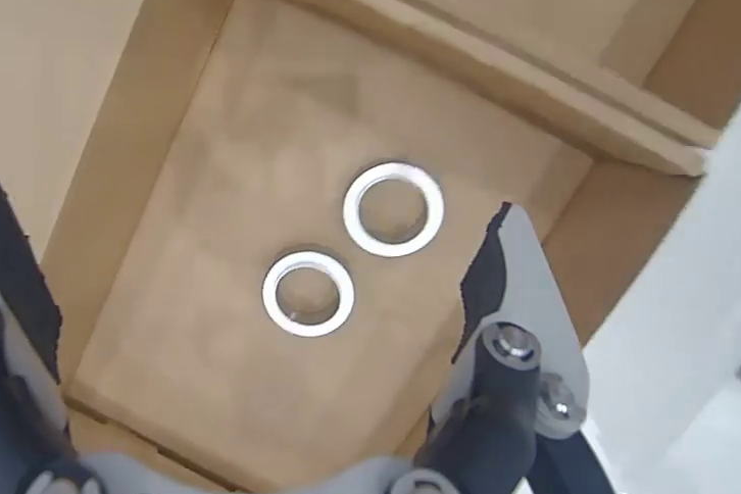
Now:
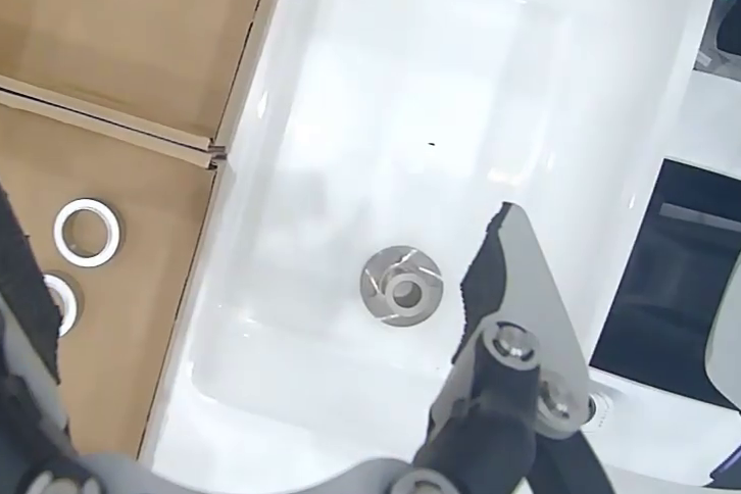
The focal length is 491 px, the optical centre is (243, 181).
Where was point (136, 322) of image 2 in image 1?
[424, 332]
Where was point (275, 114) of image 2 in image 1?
hidden
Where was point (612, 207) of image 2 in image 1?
out of view
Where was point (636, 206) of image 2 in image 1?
out of view
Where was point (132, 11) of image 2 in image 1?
out of view
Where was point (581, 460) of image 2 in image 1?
on the gripper
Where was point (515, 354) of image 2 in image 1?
on the gripper
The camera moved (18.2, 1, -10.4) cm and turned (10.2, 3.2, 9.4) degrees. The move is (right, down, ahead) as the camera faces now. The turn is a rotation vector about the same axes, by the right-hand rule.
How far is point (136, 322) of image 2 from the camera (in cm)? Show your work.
Match in image 1: (424, 332)
Lens distortion: small
Corrected for the turn = (424, 332) rotated by (-10.2, -3.2, -9.4) degrees = (435, 397)
Disparity in x = 435 − 136 = 299 px
Pixels from centre = 435 − 243 = 192 px
Depth = (focal length × move right − pixels from centre × move ahead) ÷ disparity = (491 × 18.2 − 192 × (-10.4)) ÷ 299 = (8936.2 − (-1996.8)) ÷ 299 = 10933 ÷ 299 = 36.6 cm
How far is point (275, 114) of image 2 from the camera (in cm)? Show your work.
Match in image 1: hidden, so can't triangulate
Depth ≈ 34.3 cm
